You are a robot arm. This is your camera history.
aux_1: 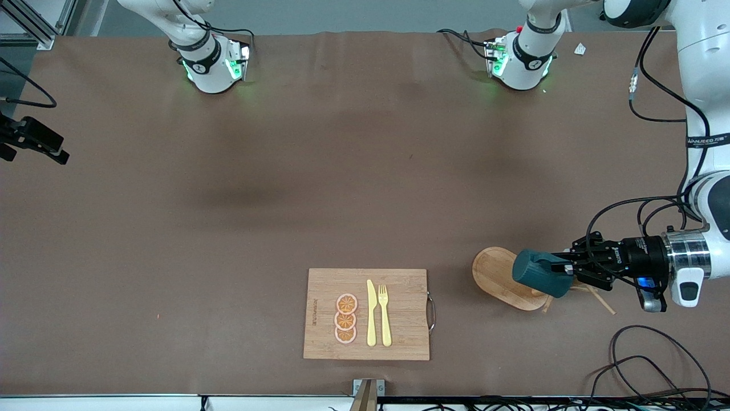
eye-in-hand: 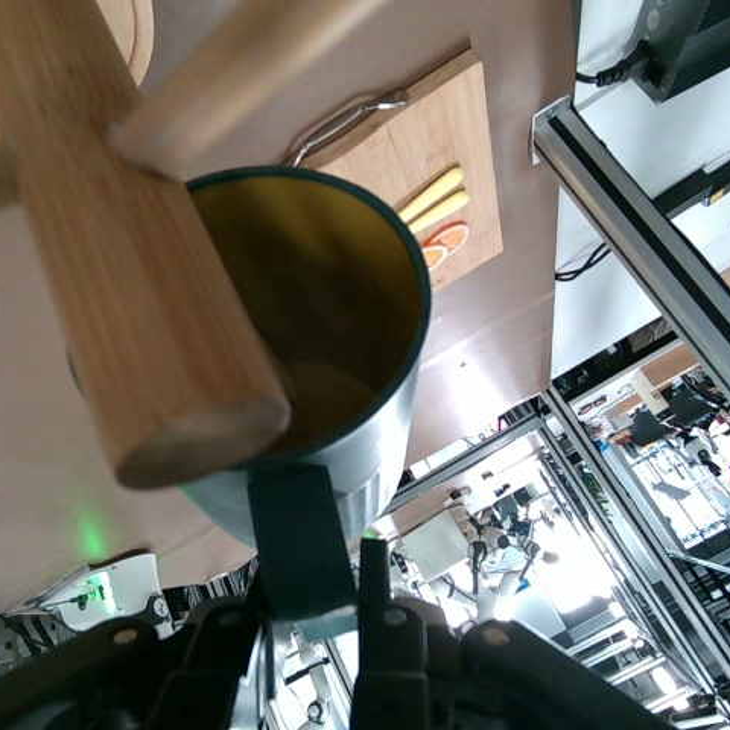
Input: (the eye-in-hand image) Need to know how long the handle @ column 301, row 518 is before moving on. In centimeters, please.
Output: ~3.2 centimeters
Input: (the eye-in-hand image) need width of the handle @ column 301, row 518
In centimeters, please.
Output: ~1.8 centimeters
